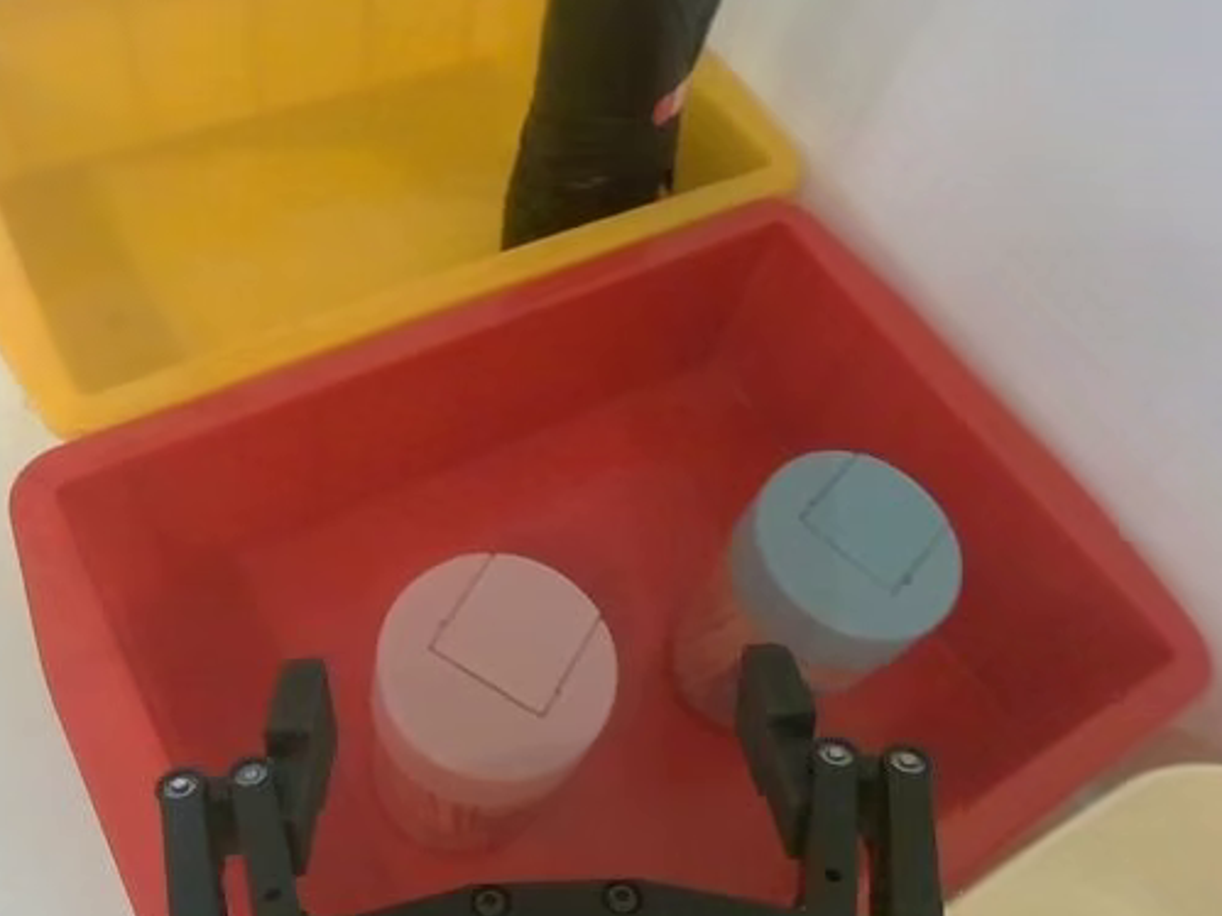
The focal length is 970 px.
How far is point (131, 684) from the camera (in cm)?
19.6
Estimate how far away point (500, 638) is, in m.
0.195
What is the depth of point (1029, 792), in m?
0.205
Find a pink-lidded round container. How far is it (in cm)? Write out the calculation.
Position in the image: (495, 679)
Edges: (373, 701), (613, 701)
Span in the image = 613 - 373 = 240 px
Real span ≈ 4.7 cm
Depth = focal length × real span / span in the image = 970 × 4.7 / 240 = 19.0 cm
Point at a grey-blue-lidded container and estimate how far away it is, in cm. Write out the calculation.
Position in the image: (843, 557)
Edges: (765, 485), (918, 637)
Span in the image = √((918 - 765)² + (637 - 485)²) = 216 px
Real span ≈ 4.6 cm
Depth = focal length × real span / span in the image = 970 × 4.6 / 216 = 20.7 cm
